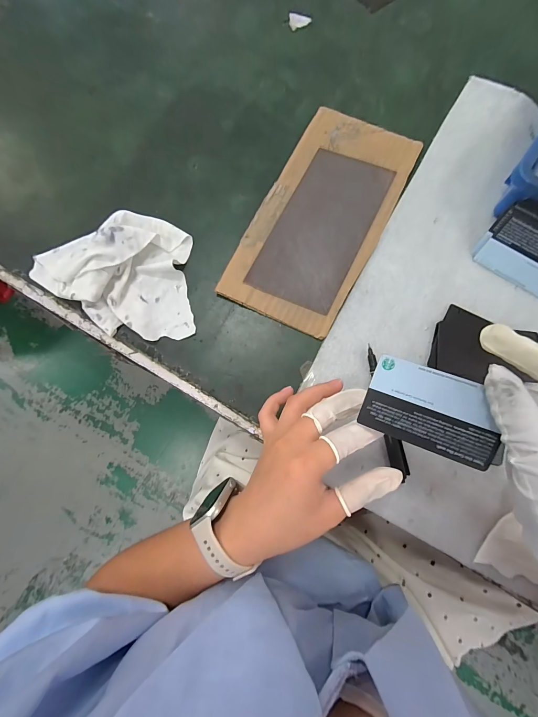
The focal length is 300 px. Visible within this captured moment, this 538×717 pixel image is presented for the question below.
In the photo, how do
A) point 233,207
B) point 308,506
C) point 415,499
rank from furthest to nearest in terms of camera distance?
1. point 233,207
2. point 415,499
3. point 308,506

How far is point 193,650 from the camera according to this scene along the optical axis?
187 millimetres

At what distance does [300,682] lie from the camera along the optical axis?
0.596ft

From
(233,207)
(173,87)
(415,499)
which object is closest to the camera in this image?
(415,499)

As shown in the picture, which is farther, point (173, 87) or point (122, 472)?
point (122, 472)

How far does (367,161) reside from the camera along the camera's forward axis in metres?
0.362

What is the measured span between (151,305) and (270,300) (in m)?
0.130

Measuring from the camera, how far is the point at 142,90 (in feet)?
1.294

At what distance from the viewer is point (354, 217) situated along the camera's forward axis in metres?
0.344

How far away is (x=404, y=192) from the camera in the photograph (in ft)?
1.160

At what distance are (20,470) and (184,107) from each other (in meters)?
1.176

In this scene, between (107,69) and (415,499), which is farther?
(107,69)

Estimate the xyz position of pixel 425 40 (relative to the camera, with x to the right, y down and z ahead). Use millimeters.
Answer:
(205, -417, 399)

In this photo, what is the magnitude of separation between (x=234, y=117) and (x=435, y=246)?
0.956ft

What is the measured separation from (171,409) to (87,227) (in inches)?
31.49

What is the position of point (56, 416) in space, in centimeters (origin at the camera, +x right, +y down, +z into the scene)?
(-73.9, 20.3, 105.6)

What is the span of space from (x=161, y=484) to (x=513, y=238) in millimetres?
1077

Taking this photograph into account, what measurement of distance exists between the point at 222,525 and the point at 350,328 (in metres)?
0.221

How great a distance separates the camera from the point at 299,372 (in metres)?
0.317

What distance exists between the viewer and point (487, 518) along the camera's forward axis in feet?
0.903

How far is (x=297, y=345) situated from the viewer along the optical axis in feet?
1.065

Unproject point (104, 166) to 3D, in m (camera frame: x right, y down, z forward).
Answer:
(-0.199, -0.231, 0.366)

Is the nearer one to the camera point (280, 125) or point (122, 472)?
point (280, 125)
